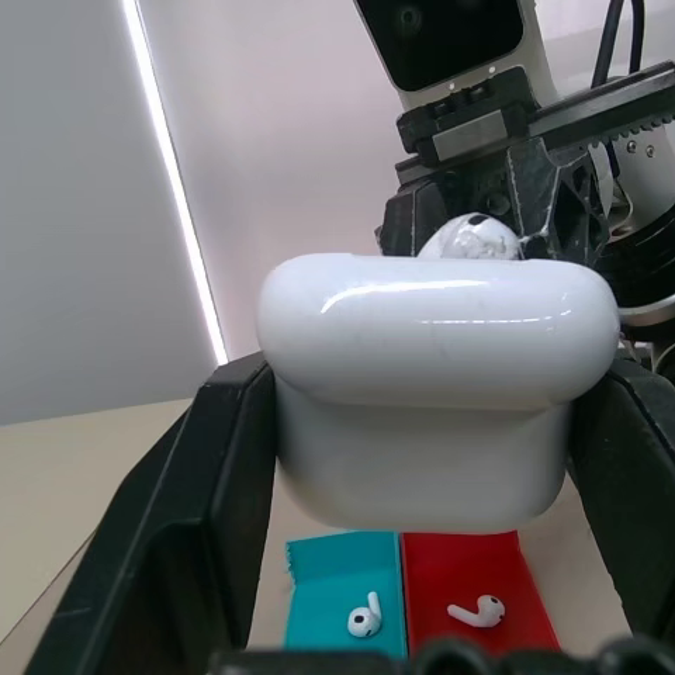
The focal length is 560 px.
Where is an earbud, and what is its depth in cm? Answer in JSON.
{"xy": [492, 611], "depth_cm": 28.9}
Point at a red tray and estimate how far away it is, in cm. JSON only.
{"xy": [432, 568], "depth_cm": 33.2}
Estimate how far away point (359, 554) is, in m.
0.341
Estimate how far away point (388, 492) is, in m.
0.092
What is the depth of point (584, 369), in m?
0.076
